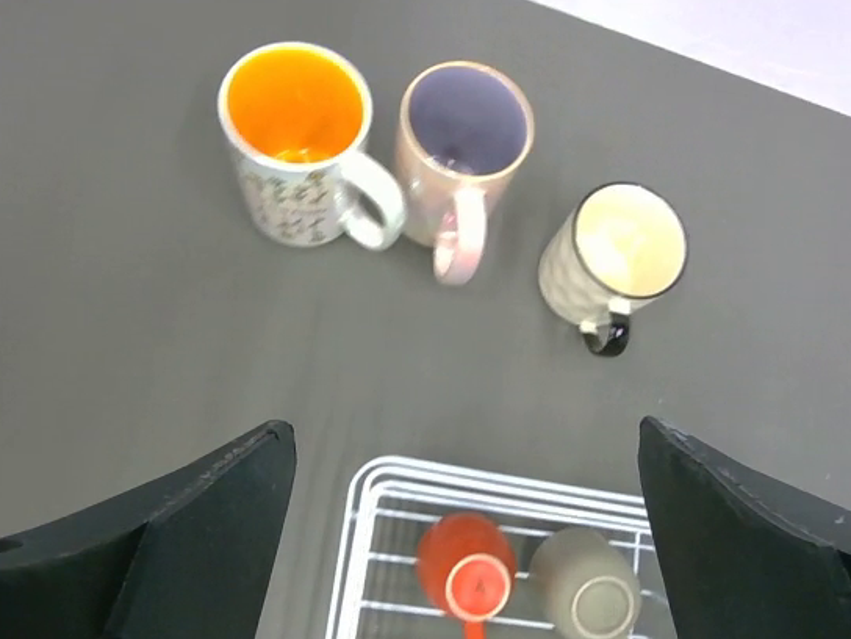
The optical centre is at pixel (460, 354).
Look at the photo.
Tell me the x, y, z offset in millimetres from the gripper's fingertips to the handle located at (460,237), along camera axes x right, y down, z forward.
(-1, -94, 242)
Locate the small red-orange ceramic cup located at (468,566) relative to the gripper fingertips. Express the answer as x, y, z in millimetres on the camera axes x right, y down, z forward.
(4, 104, 206)
Suppose the camera sits at the origin with axes x right, y down, z forward. Where, in millimetres, is the speckled mug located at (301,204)?
(-103, -97, 395)
